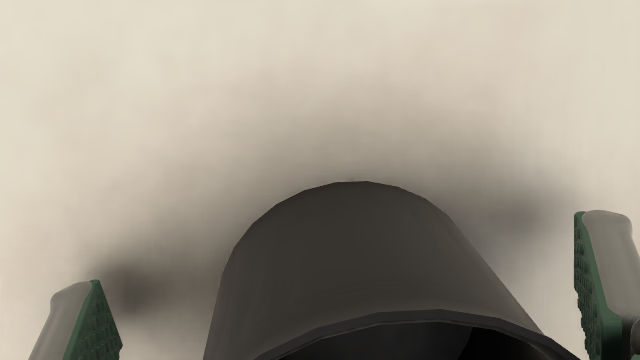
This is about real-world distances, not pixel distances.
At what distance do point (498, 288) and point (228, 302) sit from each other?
65mm

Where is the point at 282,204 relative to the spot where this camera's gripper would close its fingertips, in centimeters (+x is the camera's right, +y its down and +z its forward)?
(-1.5, -2.2, 0.9)

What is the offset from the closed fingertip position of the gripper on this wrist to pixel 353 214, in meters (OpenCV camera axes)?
(0.006, -0.021, -0.015)

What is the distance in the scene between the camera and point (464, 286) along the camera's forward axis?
10.8 cm

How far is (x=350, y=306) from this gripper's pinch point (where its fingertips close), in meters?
0.059

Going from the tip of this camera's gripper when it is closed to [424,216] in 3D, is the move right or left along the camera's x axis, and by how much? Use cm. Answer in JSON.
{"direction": "right", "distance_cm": 2.6}

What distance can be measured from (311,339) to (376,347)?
99mm

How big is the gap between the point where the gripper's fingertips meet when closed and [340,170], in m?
0.035

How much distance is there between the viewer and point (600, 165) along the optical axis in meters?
0.171

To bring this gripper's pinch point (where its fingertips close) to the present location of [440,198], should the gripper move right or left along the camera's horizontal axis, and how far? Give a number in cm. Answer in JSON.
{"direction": "right", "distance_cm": 3.6}

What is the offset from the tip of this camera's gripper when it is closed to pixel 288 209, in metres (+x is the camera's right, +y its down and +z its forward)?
(-0.013, -0.021, 0.002)

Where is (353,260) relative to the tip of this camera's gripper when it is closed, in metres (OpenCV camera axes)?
(0.004, -0.012, -0.040)

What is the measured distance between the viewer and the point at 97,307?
14.8 centimetres

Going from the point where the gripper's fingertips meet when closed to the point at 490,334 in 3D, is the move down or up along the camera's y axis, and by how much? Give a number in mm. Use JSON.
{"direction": "down", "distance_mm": 19}

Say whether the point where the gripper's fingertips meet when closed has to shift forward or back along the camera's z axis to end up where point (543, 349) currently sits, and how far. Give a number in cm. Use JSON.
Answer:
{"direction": "back", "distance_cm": 6.1}

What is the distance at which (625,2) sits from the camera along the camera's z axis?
0.512 ft

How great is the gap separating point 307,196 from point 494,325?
0.080 meters

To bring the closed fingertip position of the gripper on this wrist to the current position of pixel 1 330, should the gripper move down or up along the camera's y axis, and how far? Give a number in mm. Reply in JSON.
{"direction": "down", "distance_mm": 20}

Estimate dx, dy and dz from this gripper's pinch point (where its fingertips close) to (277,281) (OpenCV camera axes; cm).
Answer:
(-1.3, -0.7, -3.7)

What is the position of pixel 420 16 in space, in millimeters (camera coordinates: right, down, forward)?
(29, -47, 153)
